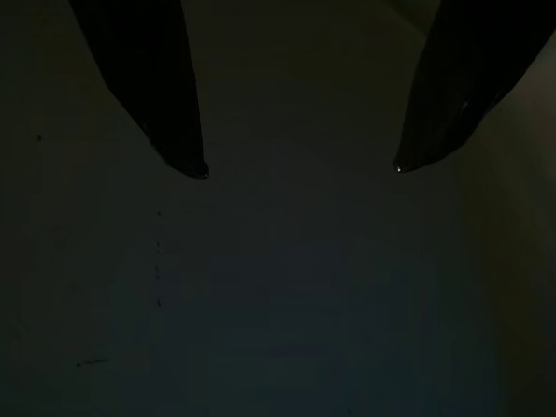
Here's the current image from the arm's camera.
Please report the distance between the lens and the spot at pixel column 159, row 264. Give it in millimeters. 208 mm
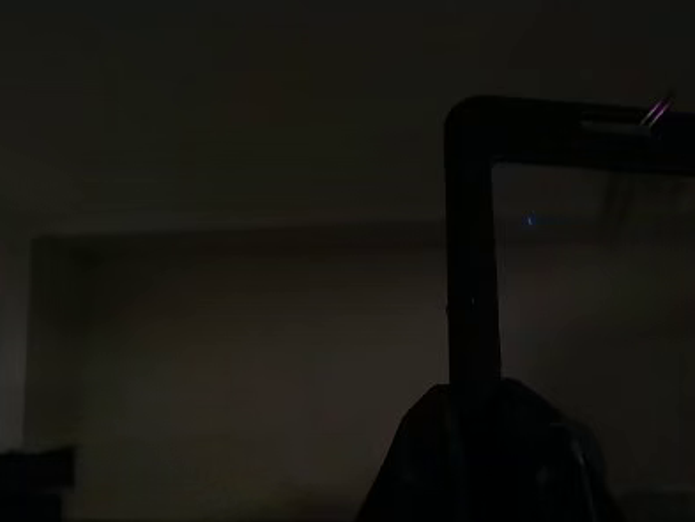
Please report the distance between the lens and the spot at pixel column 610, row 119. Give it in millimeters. 132 mm
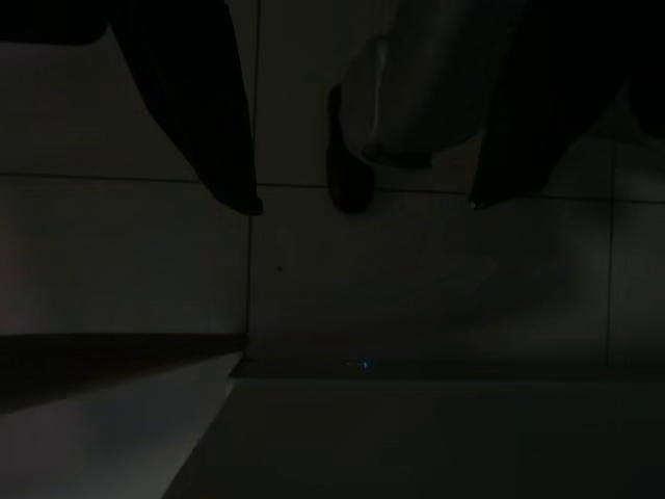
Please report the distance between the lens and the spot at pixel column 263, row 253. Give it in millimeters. 619 mm
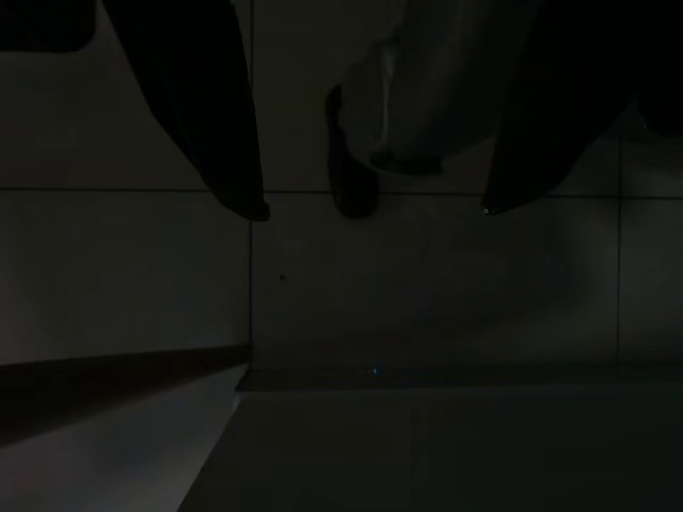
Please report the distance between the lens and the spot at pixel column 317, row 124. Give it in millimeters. 616 mm
